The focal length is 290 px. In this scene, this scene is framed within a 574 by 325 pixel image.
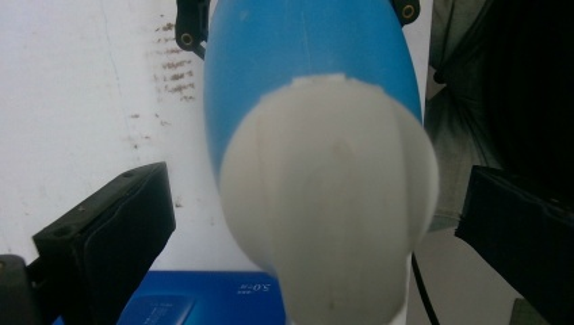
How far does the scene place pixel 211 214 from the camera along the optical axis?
323 millimetres

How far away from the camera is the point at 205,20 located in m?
0.128

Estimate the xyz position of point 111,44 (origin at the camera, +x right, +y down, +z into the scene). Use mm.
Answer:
(-168, -114, 279)

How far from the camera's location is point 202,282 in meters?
0.325

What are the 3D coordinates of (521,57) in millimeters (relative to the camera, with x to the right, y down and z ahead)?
(254, -114, 316)

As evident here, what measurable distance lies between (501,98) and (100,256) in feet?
1.379

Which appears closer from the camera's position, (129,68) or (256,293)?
(129,68)

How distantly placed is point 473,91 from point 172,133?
38.7cm

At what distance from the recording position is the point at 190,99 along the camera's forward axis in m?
0.290

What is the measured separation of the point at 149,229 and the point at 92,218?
0.065ft

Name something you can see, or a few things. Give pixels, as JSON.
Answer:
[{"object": "white cap", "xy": [328, 209]}]

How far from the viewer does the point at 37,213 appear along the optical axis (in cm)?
33.4

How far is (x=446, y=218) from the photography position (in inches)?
17.33

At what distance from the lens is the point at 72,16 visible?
0.274m

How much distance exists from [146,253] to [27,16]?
32.8 cm

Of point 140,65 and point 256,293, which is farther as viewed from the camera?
point 256,293

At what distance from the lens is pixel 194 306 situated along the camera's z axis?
11.41 inches

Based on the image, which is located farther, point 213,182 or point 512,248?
point 213,182
